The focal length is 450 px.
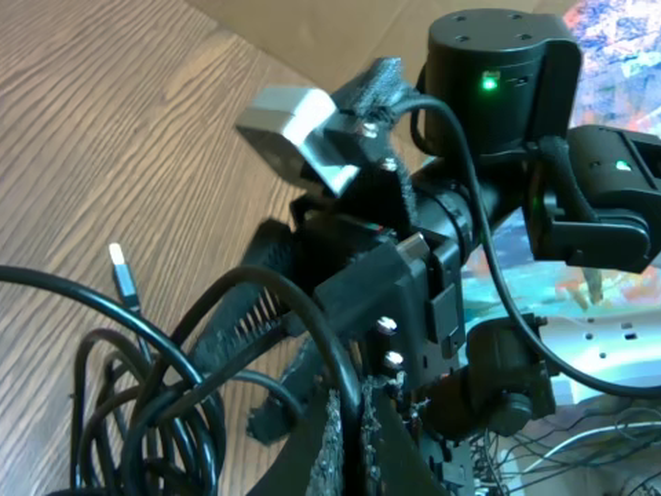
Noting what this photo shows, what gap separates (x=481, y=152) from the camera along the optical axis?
0.221 meters

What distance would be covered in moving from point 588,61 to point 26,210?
82.9 centimetres

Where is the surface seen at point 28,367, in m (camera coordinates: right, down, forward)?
(-0.211, 0.083, 0.324)

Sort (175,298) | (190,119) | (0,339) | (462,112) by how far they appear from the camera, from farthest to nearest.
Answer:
(190,119) → (175,298) → (0,339) → (462,112)

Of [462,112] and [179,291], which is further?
[179,291]

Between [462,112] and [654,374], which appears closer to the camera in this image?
[462,112]

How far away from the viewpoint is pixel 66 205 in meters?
0.410

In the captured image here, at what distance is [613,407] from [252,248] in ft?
4.541

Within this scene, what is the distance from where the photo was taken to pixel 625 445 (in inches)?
45.67

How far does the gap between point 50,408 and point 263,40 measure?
628 millimetres

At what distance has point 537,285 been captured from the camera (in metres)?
1.114

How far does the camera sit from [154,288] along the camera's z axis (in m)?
0.409

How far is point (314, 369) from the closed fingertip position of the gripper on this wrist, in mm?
78

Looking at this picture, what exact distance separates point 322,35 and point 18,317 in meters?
0.594

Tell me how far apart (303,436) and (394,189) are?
0.128 m

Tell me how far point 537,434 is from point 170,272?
53.65 inches

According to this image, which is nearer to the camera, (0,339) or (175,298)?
(0,339)

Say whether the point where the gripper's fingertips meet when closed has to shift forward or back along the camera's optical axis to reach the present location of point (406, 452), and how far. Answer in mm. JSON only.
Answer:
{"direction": "back", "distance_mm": 31}

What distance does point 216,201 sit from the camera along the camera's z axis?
508mm

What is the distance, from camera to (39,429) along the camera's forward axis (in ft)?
1.006

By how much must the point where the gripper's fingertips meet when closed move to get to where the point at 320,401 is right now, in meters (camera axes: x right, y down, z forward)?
(-0.007, -0.005, -0.012)

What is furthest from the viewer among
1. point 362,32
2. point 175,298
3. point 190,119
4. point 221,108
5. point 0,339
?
point 362,32

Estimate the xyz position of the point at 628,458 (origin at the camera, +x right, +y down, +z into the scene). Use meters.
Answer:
(0.819, 0.578, 1.169)

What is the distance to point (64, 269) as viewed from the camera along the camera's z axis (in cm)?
37.7

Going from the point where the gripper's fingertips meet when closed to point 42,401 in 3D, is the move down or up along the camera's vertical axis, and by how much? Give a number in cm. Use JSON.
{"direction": "down", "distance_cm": 7.1}

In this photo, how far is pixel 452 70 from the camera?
0.654 feet

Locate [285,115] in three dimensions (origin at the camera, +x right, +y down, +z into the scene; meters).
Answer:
(-0.016, -0.048, 0.163)
